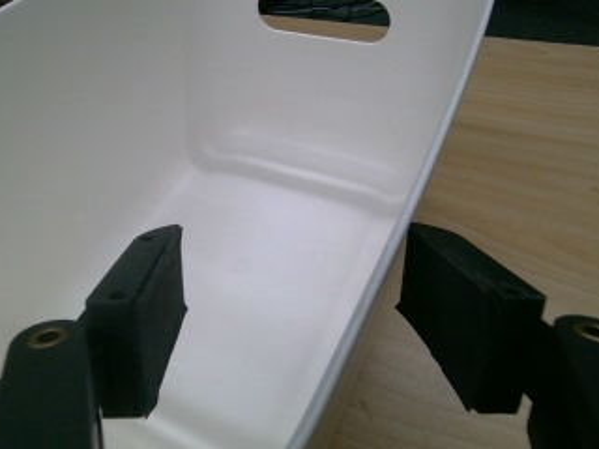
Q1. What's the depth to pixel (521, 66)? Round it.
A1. 38cm

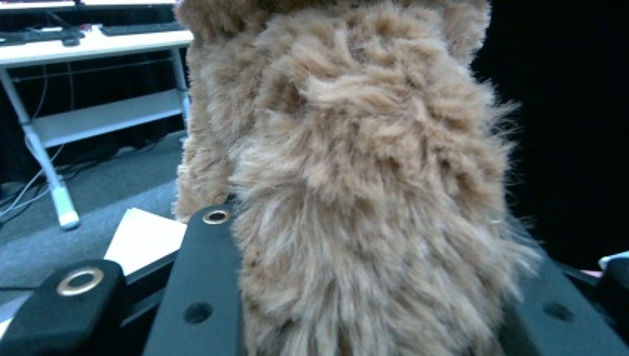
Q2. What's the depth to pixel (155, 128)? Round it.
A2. 214cm

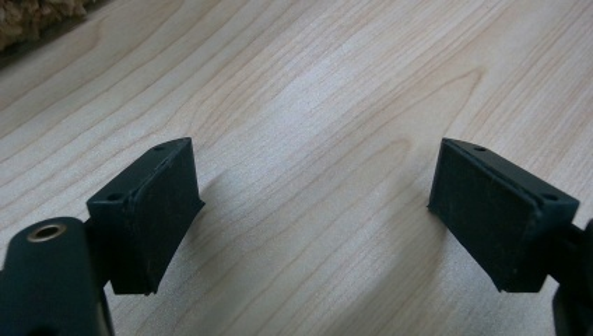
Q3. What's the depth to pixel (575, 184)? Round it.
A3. 11cm

